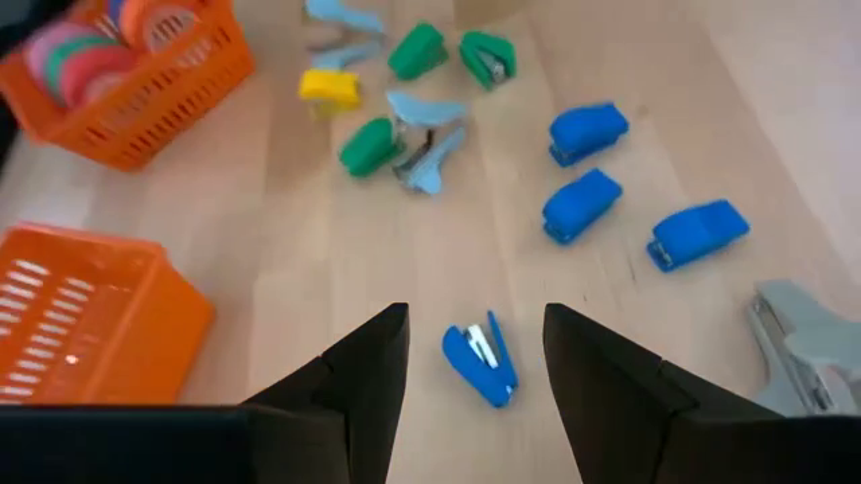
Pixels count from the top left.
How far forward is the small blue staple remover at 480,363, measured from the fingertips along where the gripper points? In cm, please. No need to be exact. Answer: About 6 centimeters
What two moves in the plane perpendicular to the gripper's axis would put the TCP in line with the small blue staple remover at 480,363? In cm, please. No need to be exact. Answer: 1 centimeter right / 5 centimeters down
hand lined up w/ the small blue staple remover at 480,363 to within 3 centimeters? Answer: No
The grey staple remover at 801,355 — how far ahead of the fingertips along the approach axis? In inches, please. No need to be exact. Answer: About 1 inch
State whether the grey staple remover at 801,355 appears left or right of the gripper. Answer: Right
